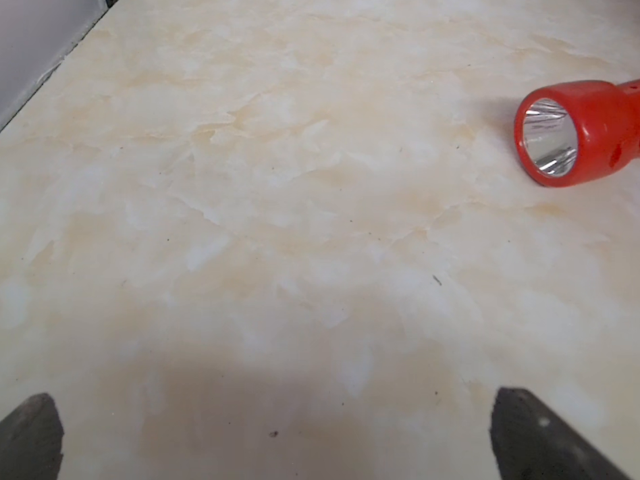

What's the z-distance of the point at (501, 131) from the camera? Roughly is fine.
255 mm
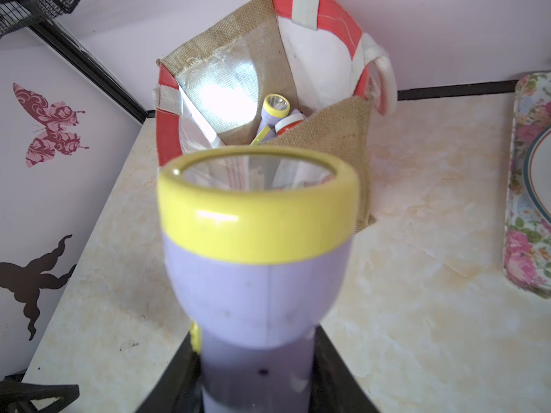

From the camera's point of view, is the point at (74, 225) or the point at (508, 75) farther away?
The point at (74, 225)
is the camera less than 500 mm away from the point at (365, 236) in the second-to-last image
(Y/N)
Y
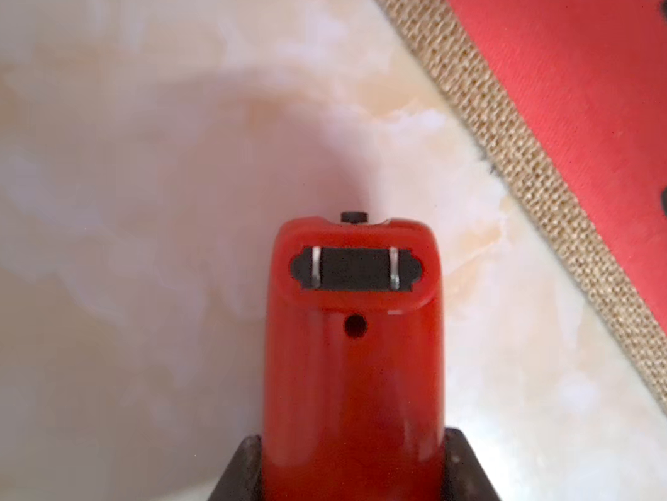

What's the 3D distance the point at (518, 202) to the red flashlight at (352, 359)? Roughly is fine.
71 mm
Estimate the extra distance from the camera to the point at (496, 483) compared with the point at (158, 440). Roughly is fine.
28 mm
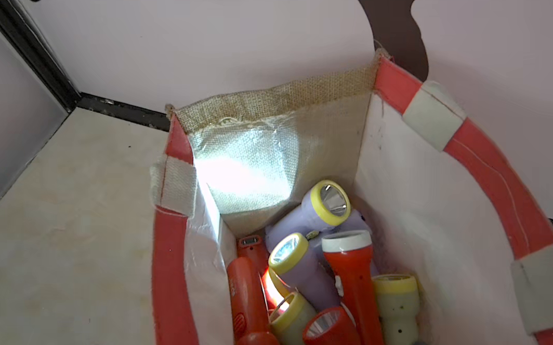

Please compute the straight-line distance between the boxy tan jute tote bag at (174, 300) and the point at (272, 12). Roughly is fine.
311 mm
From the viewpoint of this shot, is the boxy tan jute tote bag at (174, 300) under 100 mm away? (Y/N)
N
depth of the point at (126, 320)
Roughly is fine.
426 mm
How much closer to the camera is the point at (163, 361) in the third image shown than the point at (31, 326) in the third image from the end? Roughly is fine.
453 mm
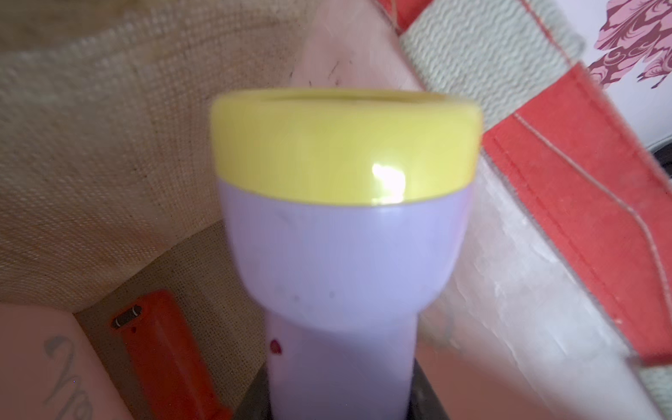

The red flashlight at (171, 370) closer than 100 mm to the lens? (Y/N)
N
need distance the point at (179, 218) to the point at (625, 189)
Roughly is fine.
180 mm
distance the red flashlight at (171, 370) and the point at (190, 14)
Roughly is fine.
192 mm
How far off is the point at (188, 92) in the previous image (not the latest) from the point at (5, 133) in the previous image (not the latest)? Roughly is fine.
331 mm
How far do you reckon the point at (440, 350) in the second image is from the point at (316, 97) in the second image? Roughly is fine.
352 mm
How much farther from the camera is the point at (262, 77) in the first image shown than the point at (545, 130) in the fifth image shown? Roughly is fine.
187 mm
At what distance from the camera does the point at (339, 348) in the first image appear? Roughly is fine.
183 mm
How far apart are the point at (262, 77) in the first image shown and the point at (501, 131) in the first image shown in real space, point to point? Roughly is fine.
144 mm
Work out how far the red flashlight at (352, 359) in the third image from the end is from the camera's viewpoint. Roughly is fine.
69 mm
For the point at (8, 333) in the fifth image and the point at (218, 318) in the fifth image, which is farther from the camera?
The point at (218, 318) in the fifth image
